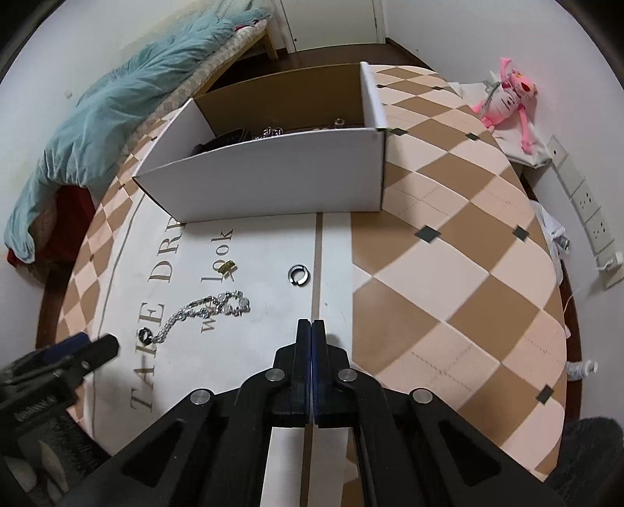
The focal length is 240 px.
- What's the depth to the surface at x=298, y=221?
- 17.3 centimeters
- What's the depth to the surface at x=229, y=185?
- 14.9 centimeters
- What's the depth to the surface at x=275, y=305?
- 14.9 centimeters
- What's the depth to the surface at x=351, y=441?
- 10.6 centimeters
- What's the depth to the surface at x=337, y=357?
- 9.3 centimeters
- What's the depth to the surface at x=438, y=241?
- 14.5 centimeters
